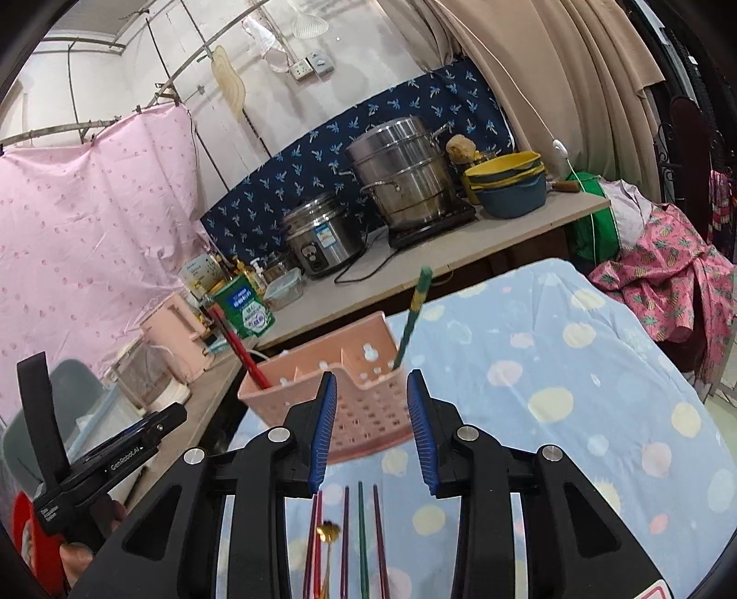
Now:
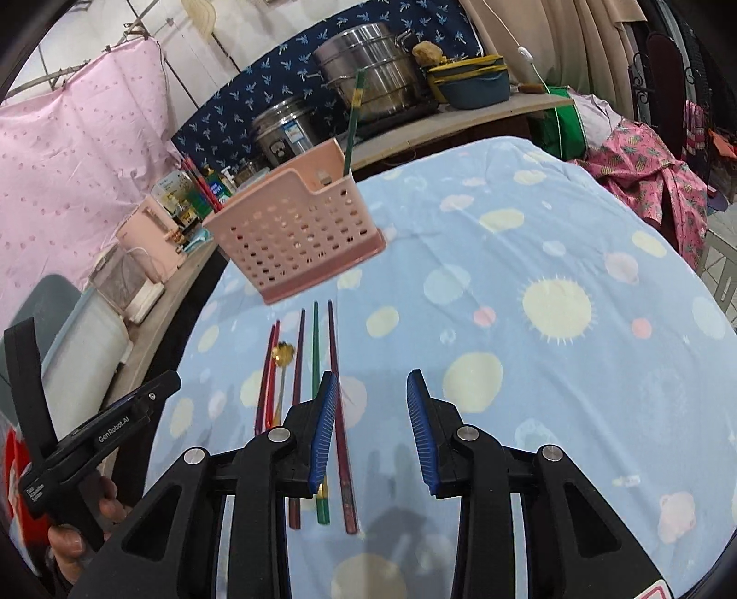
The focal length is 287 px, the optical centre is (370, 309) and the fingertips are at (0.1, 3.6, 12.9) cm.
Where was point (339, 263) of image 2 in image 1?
[384, 442]
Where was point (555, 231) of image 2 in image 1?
[602, 422]
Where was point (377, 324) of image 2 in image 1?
[424, 522]
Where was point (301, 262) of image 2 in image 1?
[344, 440]
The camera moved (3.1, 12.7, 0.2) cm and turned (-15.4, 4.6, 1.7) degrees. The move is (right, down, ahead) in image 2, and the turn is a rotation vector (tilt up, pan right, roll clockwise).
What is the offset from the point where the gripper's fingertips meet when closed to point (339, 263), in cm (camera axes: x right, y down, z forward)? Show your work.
Same point in image 1: (384, 442)
Lens distortion: too large to triangulate
Estimated depth: about 35.2 cm
Right of the camera = (x - centre x) * depth / focal length = (339 - 370) * 35.2 / 287 = -3.8 cm
Down from the camera = (y - centre y) * depth / focal length = (263 - 309) * 35.2 / 287 = -5.6 cm
Offset = (right, down, depth) - fingertips = (-3.8, -5.6, 35.2) - (0.1, 3.6, 12.9) = (-3.9, -9.2, 22.3) cm
Between the fingers? no
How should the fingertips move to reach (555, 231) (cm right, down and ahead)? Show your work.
Same point in image 1: (602, 422)
Lens distortion: too large to triangulate
Estimated depth: about 24.2 cm
Right of the camera: about 19.1 cm
Down from the camera: about -8.1 cm
Offset = (right, down, depth) - fingertips = (19.1, -8.1, 24.2) - (0.1, 3.6, 12.9) = (19.0, -11.7, 11.3) cm
Between the fingers? no
